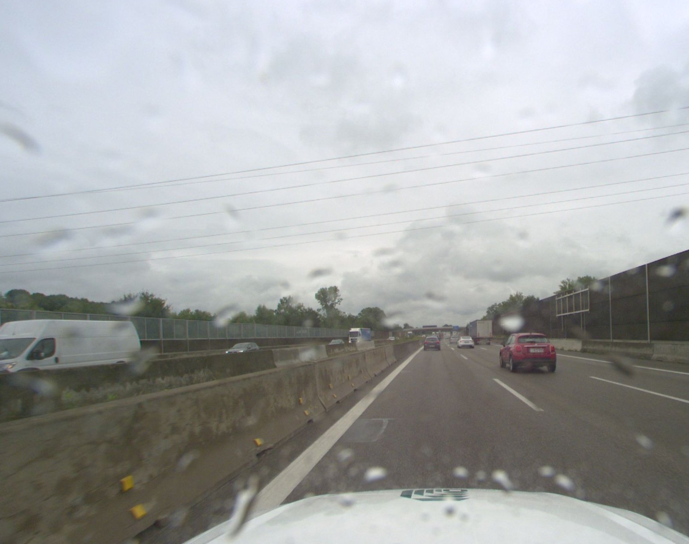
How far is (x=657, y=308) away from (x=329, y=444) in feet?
89.1

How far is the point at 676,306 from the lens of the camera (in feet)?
69.8

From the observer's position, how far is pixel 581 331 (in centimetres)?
3709

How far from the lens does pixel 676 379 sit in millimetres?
10638

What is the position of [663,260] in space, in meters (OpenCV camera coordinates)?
(20.12, -0.96, 22.97)

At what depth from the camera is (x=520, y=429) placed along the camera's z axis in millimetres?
5694

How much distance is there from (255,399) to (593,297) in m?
37.2

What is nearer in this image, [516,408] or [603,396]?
[516,408]

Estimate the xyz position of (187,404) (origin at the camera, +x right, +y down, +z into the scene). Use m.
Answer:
(-1.48, 1.28, 4.19)

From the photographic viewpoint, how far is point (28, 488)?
2.67 m

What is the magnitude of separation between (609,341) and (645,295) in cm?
420

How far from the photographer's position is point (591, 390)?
30.2 feet

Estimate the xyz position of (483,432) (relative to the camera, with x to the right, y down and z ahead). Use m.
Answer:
(2.07, 2.37, 5.65)

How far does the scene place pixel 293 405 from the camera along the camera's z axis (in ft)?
22.3

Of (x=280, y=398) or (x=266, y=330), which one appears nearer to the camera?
(x=280, y=398)

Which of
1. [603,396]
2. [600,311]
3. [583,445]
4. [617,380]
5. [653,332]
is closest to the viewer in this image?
[583,445]

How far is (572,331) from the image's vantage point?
3916 cm

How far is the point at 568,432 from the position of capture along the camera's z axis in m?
5.37

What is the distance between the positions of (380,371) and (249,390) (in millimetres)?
11201

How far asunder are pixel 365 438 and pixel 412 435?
0.70m

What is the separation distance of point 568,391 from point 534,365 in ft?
14.8

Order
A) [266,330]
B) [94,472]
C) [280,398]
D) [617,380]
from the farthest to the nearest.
[266,330]
[617,380]
[280,398]
[94,472]

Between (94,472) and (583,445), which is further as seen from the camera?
(583,445)
